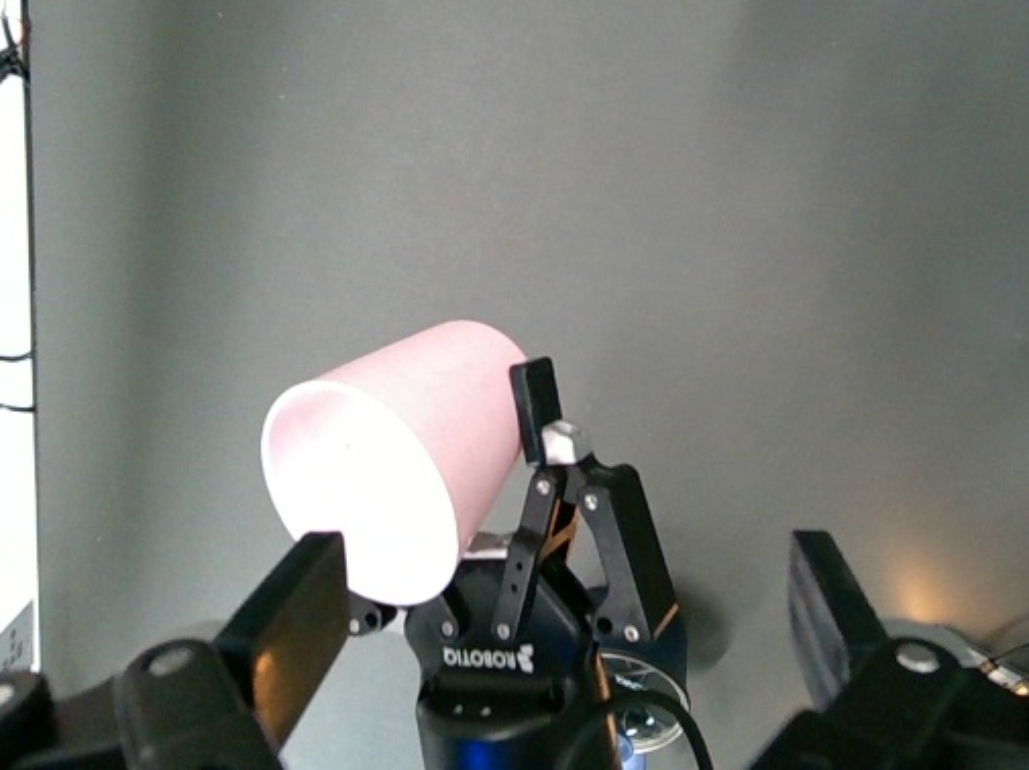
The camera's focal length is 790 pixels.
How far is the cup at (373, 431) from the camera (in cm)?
26.2
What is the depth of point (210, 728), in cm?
9.0
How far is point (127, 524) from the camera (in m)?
0.898
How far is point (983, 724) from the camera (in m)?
0.099
